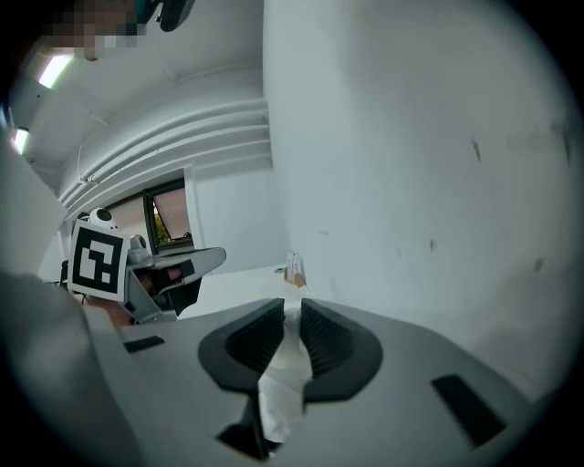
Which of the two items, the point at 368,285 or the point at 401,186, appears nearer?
the point at 401,186

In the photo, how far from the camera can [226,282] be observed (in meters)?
0.641

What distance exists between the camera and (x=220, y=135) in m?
1.125

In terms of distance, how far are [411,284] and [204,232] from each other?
59.25 inches

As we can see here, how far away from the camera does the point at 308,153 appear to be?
0.257 metres

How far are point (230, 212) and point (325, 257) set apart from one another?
1254 millimetres

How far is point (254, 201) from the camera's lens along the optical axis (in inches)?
52.93

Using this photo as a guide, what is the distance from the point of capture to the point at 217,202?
1256 millimetres

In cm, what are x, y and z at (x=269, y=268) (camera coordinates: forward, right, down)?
(76.8, -14.4, 22.1)

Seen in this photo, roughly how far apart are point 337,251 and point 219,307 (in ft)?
1.576

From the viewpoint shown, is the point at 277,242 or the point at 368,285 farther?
the point at 277,242

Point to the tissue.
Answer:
[281, 378]

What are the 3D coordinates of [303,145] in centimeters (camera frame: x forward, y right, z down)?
(28.1, 2.0, -19.1)

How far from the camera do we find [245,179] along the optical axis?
52.02 inches

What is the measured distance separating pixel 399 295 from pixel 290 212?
1.875 ft

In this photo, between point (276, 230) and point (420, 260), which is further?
point (276, 230)

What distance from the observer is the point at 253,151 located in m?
1.336

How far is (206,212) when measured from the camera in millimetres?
1229
